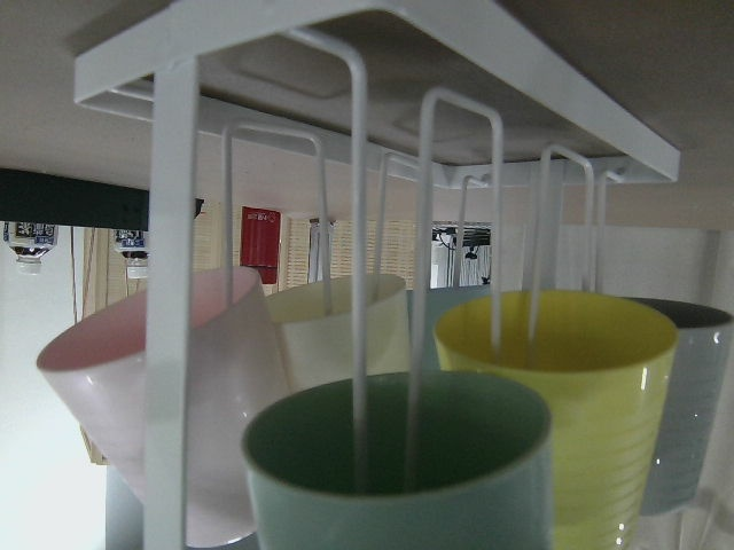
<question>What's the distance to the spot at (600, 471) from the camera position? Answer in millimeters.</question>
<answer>Roughly 153 mm from the viewpoint.</answer>
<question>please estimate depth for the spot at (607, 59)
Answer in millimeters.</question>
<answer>I'd say 142 mm.</answer>
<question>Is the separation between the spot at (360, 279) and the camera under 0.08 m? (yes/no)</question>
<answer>No</answer>
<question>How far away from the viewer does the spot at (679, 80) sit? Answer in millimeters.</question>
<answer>Depth: 156 mm.</answer>
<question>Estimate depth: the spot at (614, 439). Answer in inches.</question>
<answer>About 5.9 in from the camera.</answer>
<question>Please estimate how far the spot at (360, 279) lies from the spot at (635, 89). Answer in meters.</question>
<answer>Roughly 0.114 m in a straight line.</answer>
